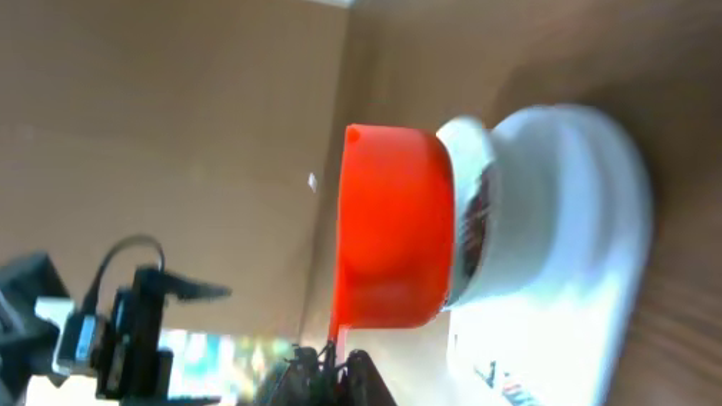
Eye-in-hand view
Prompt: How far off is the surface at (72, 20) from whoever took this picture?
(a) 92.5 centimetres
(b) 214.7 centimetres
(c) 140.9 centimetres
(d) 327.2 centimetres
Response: (a) 92.5 centimetres

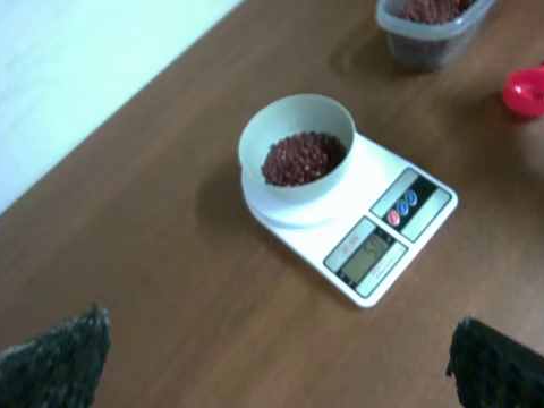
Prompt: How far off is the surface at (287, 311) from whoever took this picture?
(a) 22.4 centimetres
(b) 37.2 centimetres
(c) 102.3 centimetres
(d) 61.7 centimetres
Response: (b) 37.2 centimetres

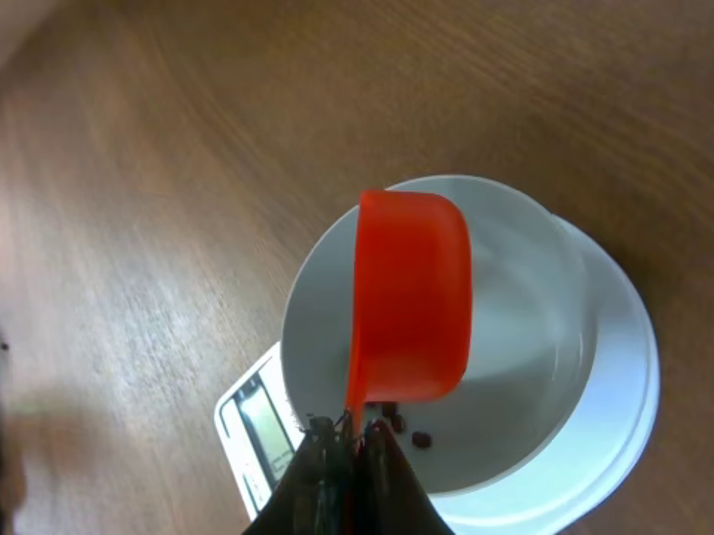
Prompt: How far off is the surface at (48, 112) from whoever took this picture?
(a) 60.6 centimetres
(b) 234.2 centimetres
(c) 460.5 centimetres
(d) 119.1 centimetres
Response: (a) 60.6 centimetres

